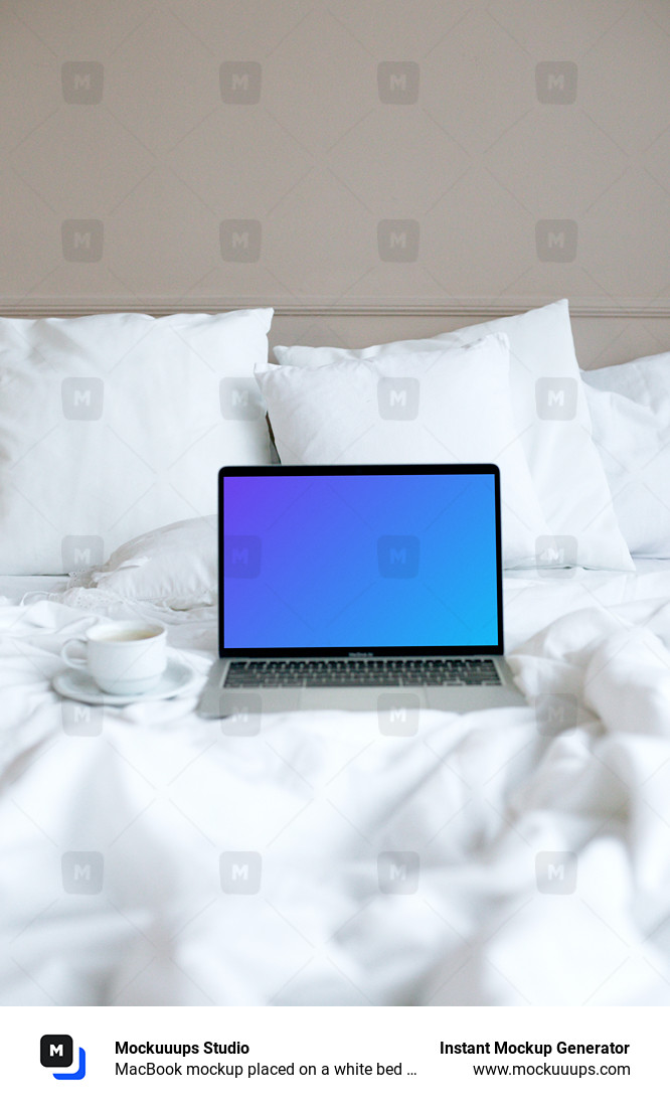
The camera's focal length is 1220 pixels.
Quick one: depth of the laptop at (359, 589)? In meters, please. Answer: 1.326m
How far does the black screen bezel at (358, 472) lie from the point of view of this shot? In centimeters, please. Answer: 136.4cm
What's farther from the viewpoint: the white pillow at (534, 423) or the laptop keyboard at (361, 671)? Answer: the white pillow
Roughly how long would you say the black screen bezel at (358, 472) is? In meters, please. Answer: 0.316m
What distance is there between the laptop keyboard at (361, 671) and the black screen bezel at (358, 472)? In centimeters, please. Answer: 23.7cm
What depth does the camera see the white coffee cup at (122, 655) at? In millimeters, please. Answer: 1138mm
